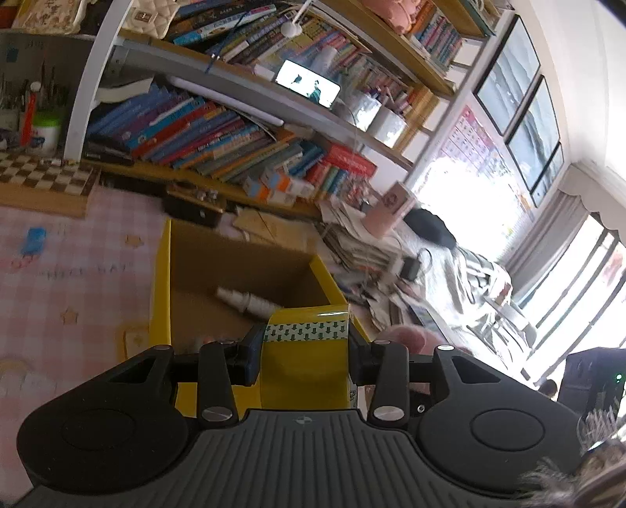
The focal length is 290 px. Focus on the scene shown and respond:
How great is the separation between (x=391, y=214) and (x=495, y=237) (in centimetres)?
221.6

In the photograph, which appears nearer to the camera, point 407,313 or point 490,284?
point 407,313

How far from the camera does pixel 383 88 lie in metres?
0.719

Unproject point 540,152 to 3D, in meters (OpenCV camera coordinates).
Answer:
(2.083, -0.937, 1.785)

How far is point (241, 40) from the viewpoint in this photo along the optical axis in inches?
20.66

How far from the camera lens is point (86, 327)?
0.277 meters

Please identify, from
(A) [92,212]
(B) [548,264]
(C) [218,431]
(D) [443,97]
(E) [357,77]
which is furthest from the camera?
(B) [548,264]

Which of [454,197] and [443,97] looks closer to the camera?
[443,97]

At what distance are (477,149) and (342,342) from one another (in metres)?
1.804

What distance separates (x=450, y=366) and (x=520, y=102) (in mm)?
2100

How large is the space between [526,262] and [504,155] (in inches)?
82.40

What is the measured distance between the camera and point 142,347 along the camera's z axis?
306mm

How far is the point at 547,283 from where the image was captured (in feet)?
9.144

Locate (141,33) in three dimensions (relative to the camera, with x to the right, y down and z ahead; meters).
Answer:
(-0.312, -0.439, 0.371)

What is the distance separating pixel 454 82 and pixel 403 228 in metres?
0.726

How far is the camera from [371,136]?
752 millimetres

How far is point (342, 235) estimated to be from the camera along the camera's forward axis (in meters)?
0.762

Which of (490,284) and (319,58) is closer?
(319,58)

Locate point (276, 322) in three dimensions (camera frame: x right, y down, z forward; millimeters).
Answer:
(-12, 29, 132)

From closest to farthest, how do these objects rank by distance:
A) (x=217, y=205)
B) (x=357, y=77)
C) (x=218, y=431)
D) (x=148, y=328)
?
1. (x=218, y=431)
2. (x=148, y=328)
3. (x=217, y=205)
4. (x=357, y=77)

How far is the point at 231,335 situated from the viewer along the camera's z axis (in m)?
0.400

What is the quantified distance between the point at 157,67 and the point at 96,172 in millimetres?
348

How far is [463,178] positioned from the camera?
1538 millimetres
